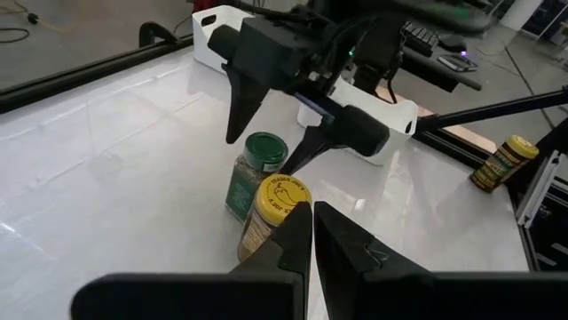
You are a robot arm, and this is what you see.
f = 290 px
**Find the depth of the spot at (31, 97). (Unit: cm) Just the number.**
37.5

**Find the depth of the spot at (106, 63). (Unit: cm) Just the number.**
46.5

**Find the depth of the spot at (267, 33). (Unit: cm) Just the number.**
18.7

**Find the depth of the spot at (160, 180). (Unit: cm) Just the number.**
35.0

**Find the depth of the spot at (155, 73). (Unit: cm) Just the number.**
50.5

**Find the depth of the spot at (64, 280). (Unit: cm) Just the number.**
24.9

